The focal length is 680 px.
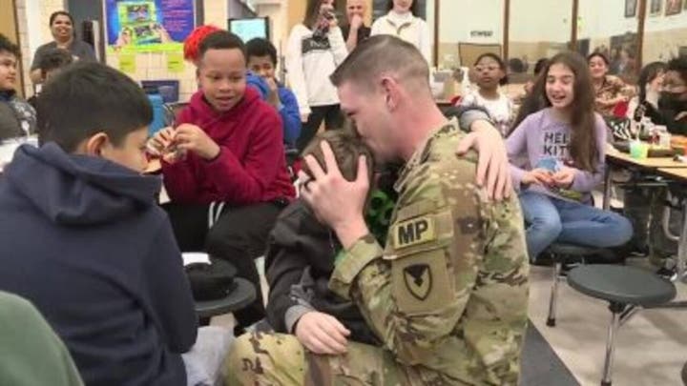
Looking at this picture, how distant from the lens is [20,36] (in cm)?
647

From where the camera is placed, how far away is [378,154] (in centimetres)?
146

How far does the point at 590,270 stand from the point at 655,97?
2064mm

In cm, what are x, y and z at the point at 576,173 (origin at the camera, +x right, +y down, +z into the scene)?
(105, -9, 307)

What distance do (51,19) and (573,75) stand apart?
4397 mm

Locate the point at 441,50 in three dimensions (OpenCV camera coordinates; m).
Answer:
(1.37, -2.01, 9.55)

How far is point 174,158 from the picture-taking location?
88.2 inches

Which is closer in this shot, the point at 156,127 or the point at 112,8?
the point at 156,127

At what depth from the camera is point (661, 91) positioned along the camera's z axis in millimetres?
4051

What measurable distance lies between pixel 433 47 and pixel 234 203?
23.6 ft

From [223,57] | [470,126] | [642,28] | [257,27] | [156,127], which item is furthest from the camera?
[642,28]

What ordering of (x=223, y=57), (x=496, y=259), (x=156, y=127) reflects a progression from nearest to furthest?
(x=496, y=259)
(x=223, y=57)
(x=156, y=127)

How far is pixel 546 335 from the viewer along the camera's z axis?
300cm

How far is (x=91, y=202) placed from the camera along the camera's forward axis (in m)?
1.08

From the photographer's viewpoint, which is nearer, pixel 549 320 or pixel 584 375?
pixel 584 375

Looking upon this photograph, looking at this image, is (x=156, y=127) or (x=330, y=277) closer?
(x=330, y=277)

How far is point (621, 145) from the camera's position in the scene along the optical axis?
11.3ft

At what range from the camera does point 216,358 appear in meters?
1.48

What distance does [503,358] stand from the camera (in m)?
1.35

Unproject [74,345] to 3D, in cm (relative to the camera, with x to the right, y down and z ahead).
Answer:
(-43, 25, 110)

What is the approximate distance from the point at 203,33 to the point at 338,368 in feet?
5.25

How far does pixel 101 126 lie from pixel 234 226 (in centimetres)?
108

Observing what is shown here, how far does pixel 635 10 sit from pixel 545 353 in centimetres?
708
